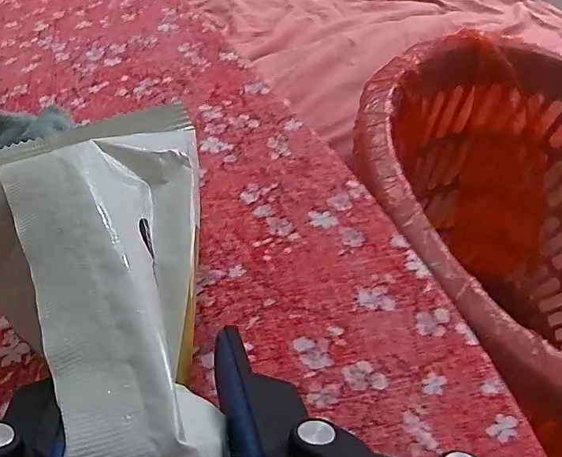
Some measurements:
Depth-wise, the surface at (355, 376) exceeds the surface at (80, 186) by 4cm.
The camera is separated from the surface at (223, 8) by 87cm.
Between the surface at (80, 186) and the surface at (467, 183), the distance is 33cm.
The range from the camera to the surface at (10, 174) is 10cm.
